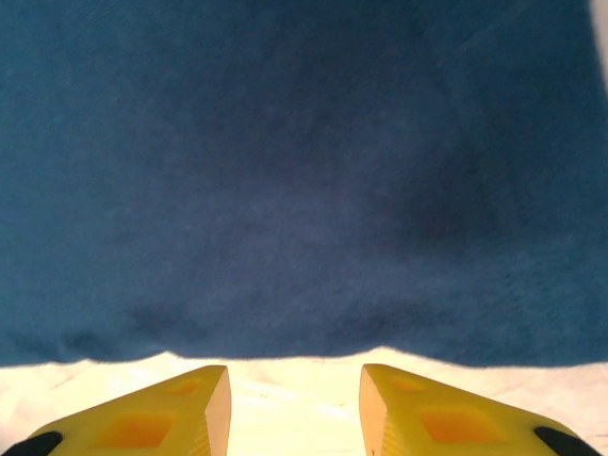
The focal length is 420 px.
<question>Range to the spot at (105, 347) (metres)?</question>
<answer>0.186 m</answer>
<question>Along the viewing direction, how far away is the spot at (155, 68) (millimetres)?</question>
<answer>103 mm</answer>
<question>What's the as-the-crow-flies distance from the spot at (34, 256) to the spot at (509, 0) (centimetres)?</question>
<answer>17.6 cm</answer>
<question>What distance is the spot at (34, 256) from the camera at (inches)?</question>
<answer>6.4 in</answer>
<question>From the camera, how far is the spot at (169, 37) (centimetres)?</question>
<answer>9.8 cm</answer>
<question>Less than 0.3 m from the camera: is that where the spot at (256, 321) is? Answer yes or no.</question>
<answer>yes</answer>
